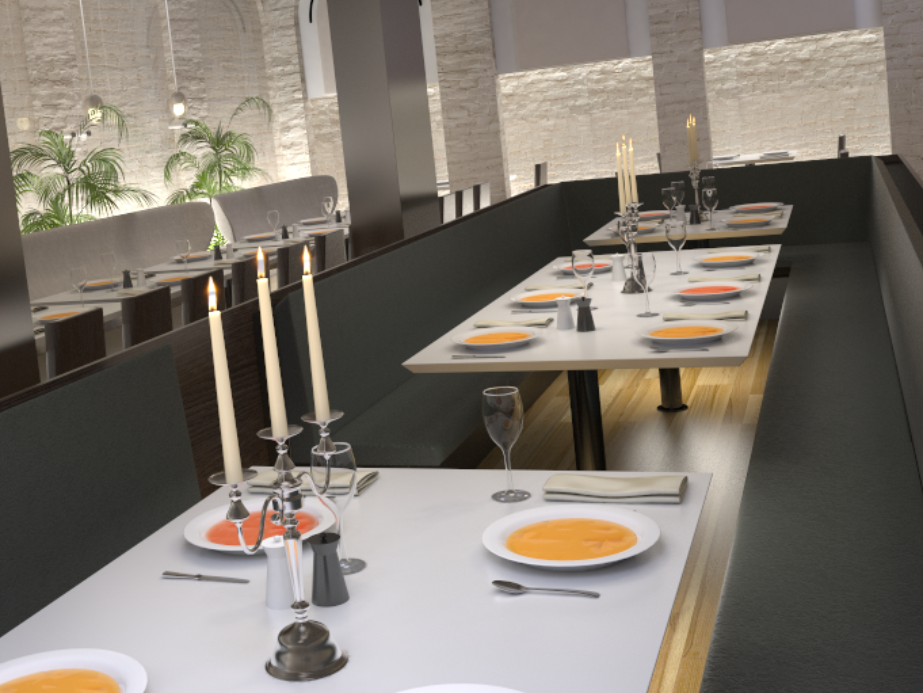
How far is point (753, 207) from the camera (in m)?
7.463
